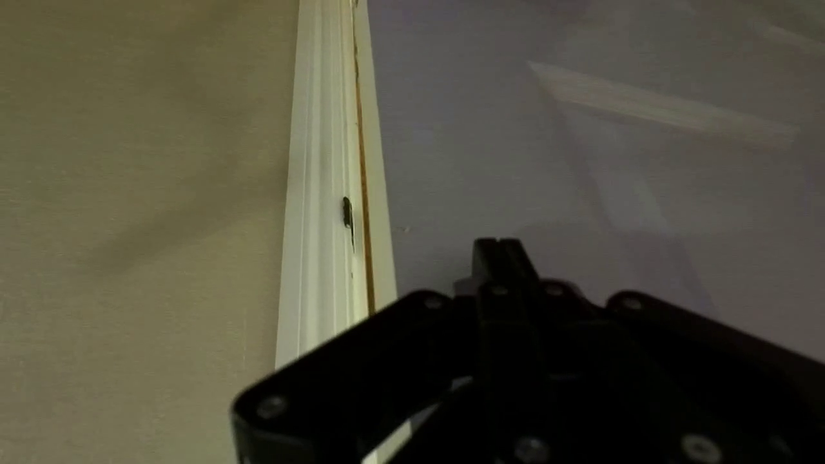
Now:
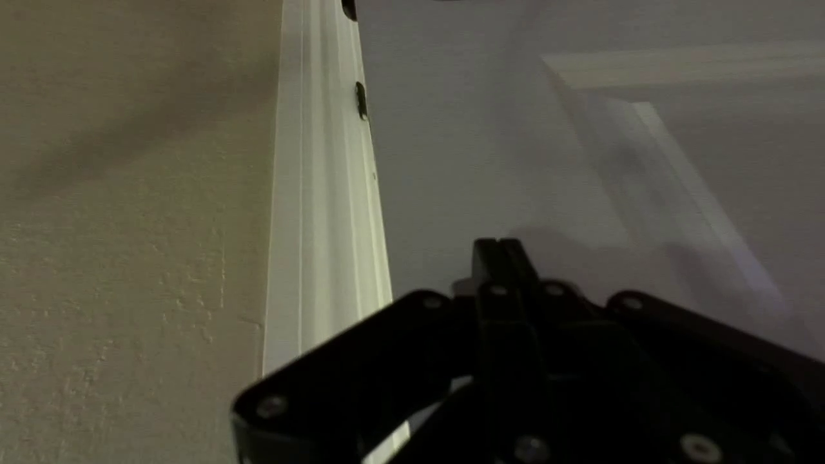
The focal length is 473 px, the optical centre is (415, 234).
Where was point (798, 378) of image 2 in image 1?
on the gripper
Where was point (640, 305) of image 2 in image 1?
on the gripper
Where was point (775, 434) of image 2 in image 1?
on the gripper
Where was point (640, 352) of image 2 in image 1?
on the gripper
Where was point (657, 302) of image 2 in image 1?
on the gripper
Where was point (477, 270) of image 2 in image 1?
on the gripper
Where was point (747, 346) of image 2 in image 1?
on the gripper
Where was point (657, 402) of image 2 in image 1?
on the gripper
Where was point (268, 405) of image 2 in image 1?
on the gripper
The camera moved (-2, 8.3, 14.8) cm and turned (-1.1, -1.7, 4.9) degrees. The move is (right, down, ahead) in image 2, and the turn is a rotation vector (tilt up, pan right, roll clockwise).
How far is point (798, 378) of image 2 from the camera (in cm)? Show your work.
Same point in image 1: it moves with the camera, so can't triangulate
Depth ~ 9.4 cm
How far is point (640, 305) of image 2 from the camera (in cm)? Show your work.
Same point in image 1: it moves with the camera, so can't triangulate
Depth ~ 11.9 cm
